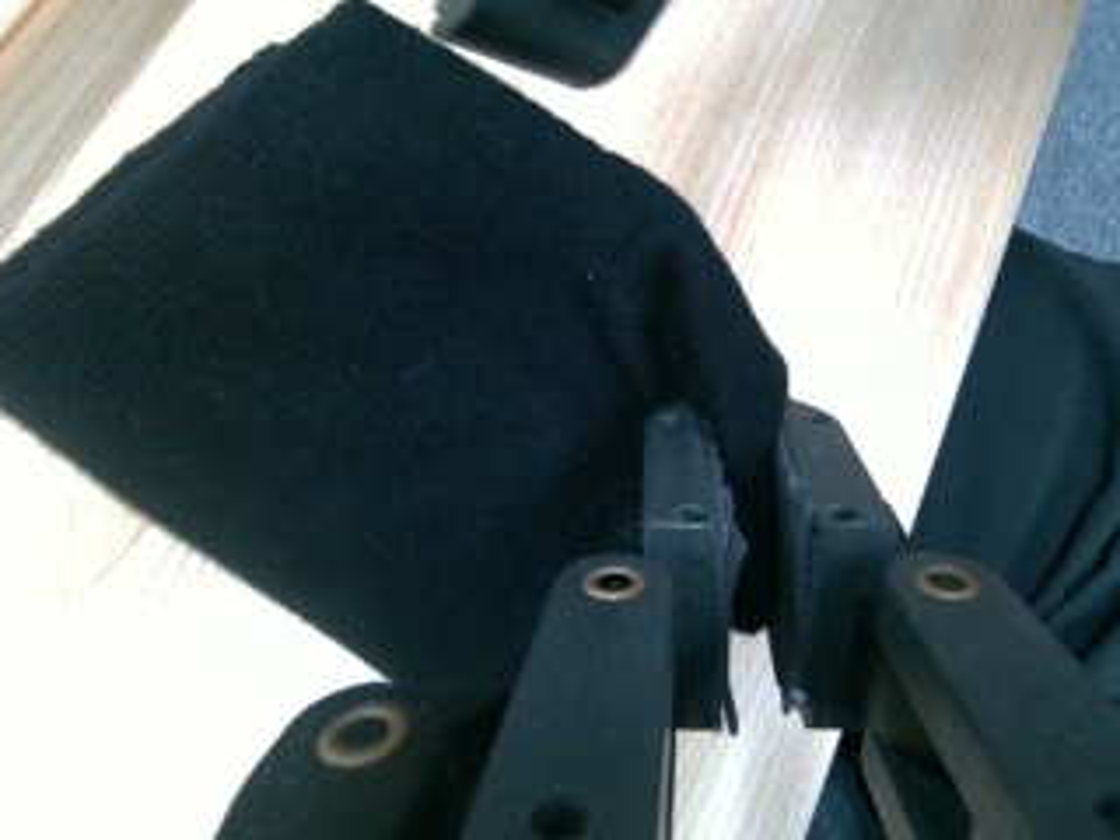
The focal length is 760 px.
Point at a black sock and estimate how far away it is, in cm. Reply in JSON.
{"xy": [372, 383], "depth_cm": 8.1}
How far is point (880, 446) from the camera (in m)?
0.144
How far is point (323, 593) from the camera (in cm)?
8.5
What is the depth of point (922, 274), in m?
0.153
